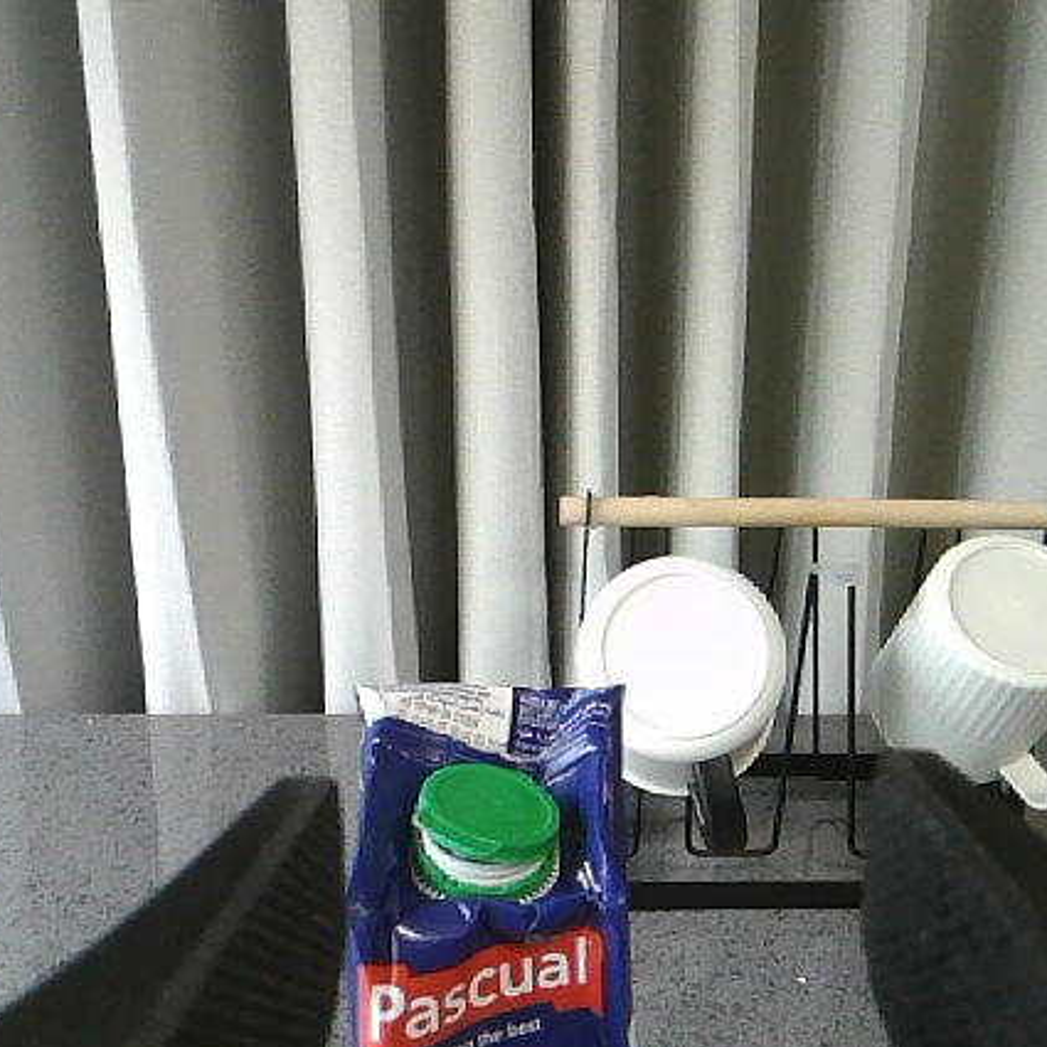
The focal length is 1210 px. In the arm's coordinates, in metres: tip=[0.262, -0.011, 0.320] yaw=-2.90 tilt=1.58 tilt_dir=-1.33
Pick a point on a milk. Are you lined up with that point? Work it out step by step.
Milk: at (491, 984)
Spot straight below the gripper: below the image
Offset right in the image ≈ -0.021 m
Offset up in the image ≈ 0.101 m
Image right, in the arm's axes = (cos(yaw), sin(yaw)) = (cos(-2.90), sin(-2.90)) = (-0.971, -0.239)
Image up, in the arm's axes = (-sin(yaw), cos(yaw)) = (0.239, -0.971)
Move = offset right · image right + offset up · image up = -0.021 · (-0.971, -0.239) + 0.101 · (0.239, -0.971) = (0.045, -0.093) m
New position = tip + move = (0.262, -0.011) + (0.045, -0.093) = (0.307, -0.104) m
Distance to move = √(0.045² + (-0.093)²) = 0.103 m
Lined up (within 0.02 m)? 0.103 ≥ 0.02, so no
